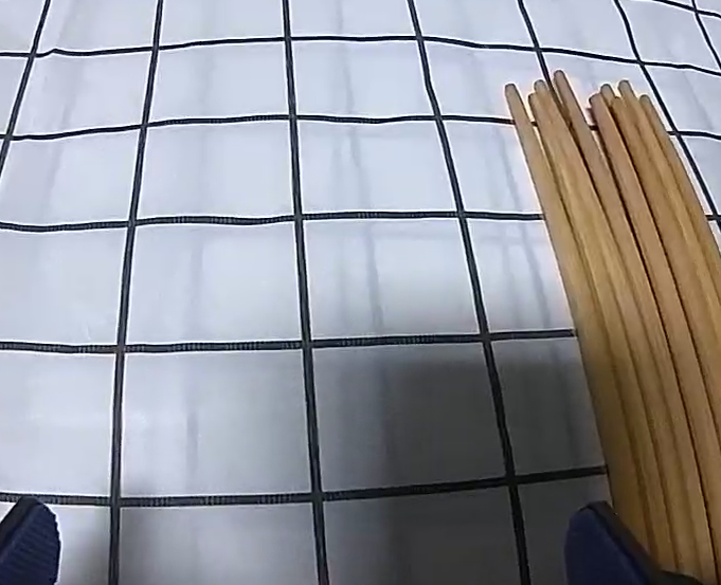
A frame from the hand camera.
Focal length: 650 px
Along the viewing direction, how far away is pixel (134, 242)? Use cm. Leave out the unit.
17.3
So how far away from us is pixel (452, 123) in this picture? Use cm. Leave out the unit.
20.8
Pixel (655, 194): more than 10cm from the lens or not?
Yes
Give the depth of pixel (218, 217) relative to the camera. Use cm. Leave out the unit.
18.1
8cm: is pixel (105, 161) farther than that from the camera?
Yes
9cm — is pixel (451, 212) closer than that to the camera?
No
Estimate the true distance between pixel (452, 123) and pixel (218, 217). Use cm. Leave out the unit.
8.3
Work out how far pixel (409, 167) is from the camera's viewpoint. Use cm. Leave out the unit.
19.7
